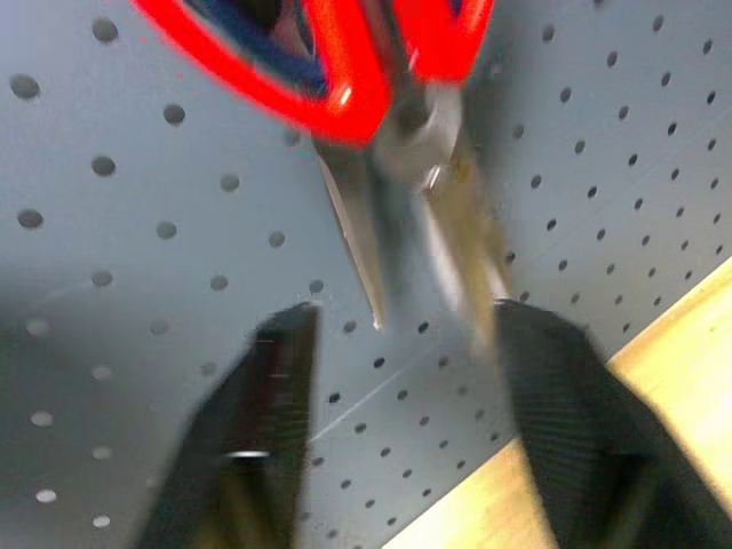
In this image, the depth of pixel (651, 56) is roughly 182 millimetres.
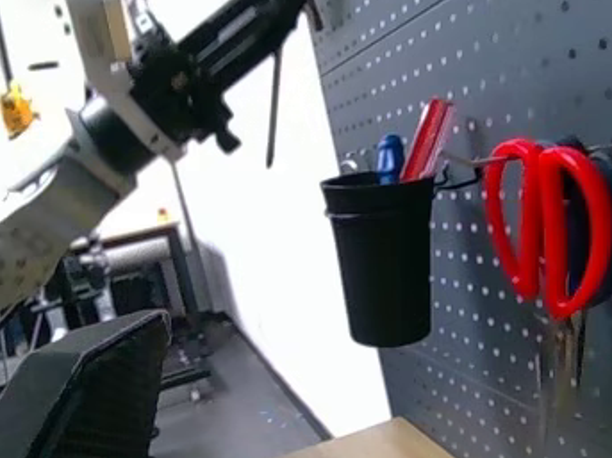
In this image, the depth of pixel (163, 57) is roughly 366 millimetres.
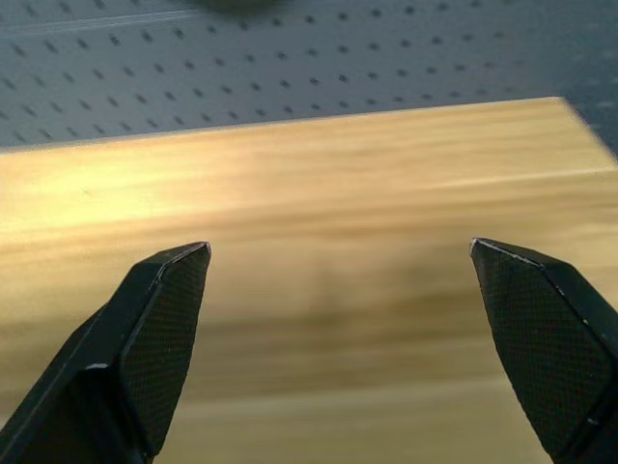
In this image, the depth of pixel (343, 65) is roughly 276 millimetres.
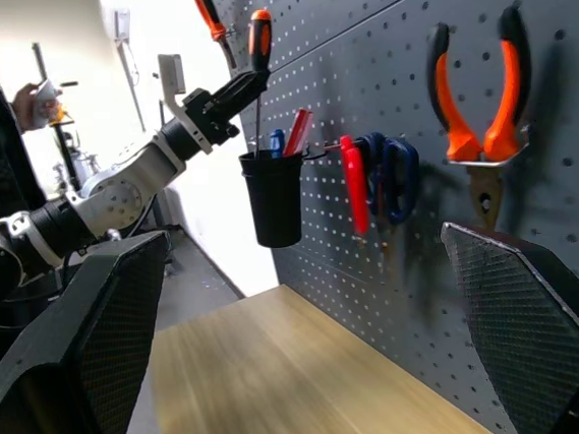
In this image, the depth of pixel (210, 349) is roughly 648 millimetres.
